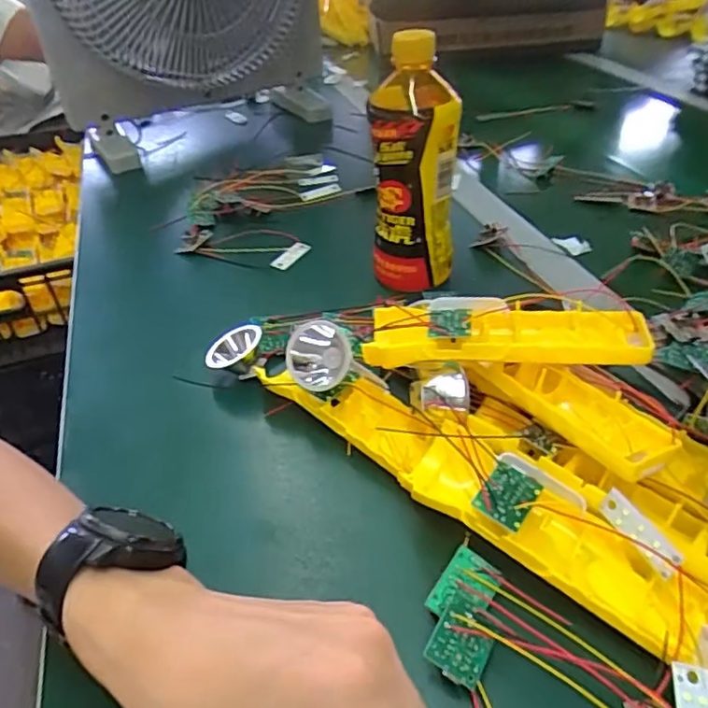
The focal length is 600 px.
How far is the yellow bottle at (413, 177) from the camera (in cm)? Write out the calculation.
Edges: (413, 29), (413, 293)
True size ≈ 21.3 cm
Apparent size = 293 − 29 = 264 px
Distance from the camera = focal length × true size / apparent size = 600 × 21.3 / 264 = 48.4 cm
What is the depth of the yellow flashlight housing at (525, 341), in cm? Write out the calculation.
Edges: (364, 343), (654, 343)
True size ≈ 17.7 cm
Apparent size = 654 − 364 = 290 px
Distance from the camera = focal length × true size / apparent size = 600 × 17.7 / 290 = 36.6 cm
